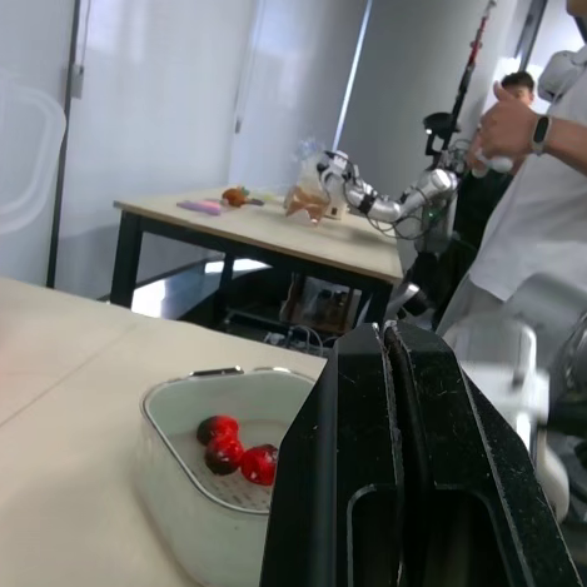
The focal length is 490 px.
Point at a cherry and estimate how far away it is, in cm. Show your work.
Pixel: (259, 462)
Endpoints: (259, 446), (259, 484)
Size in pixels = 484 - 446 = 38 px
Physical size ≈ 2.7 cm
Depth = focal length × physical size / size in pixels = 490 × 2.7 / 38 = 34.8 cm
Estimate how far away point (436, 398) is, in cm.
6.7
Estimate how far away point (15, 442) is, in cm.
37.0
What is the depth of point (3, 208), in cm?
44.5
